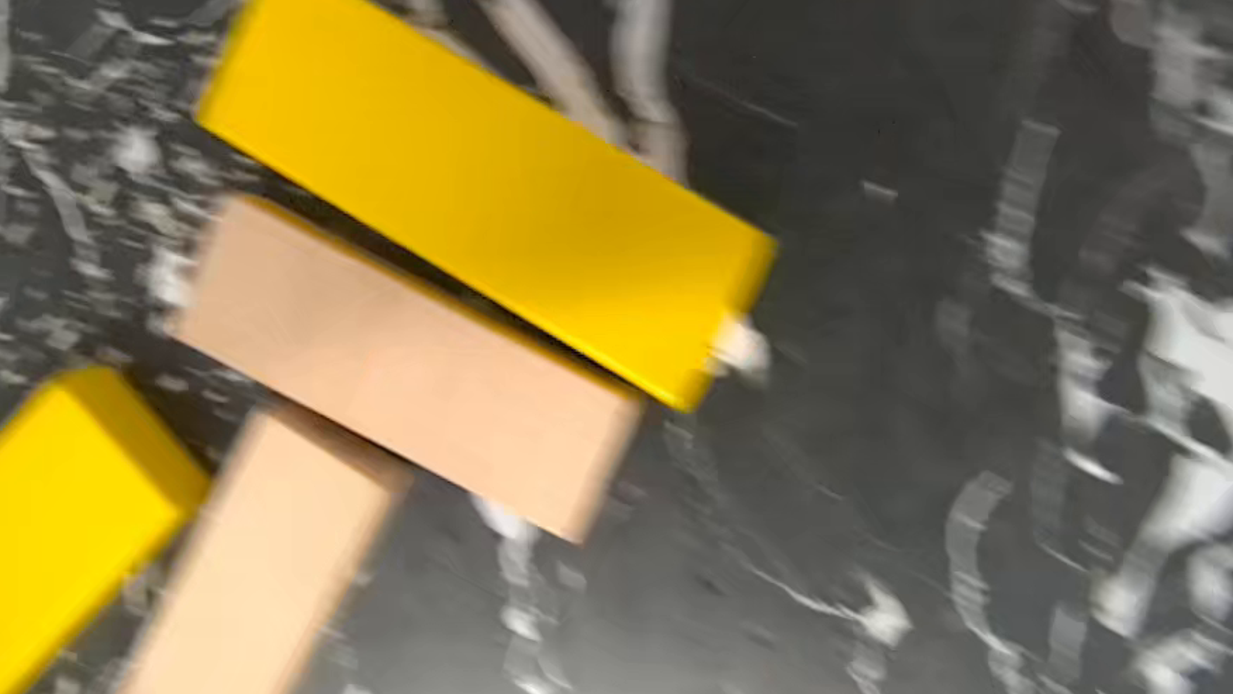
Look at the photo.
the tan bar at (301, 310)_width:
2.6 centimetres.
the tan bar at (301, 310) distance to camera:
16.1 centimetres.
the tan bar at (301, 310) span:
7.8 centimetres.
